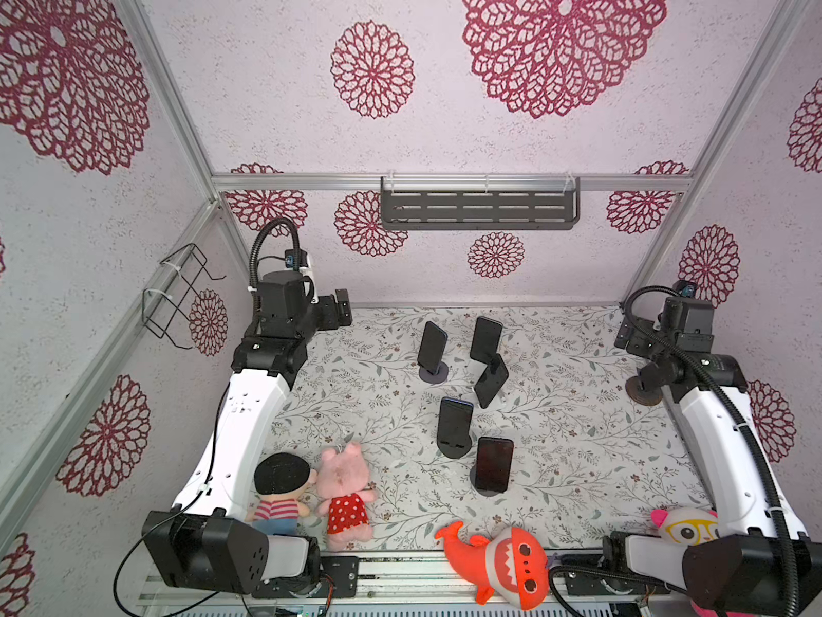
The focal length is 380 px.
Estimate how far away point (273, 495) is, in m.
0.788
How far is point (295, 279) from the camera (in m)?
0.551
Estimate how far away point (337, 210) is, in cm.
102.6
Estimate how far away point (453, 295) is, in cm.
126.9
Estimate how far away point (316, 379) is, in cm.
106.0
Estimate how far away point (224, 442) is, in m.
0.442
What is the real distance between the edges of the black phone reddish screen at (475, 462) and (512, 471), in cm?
7.9
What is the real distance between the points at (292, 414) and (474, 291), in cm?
67.0
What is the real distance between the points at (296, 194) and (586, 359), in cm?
91.6
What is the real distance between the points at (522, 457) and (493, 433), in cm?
8.9
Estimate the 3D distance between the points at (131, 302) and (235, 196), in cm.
41.0
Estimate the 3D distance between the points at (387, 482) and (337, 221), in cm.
69.7
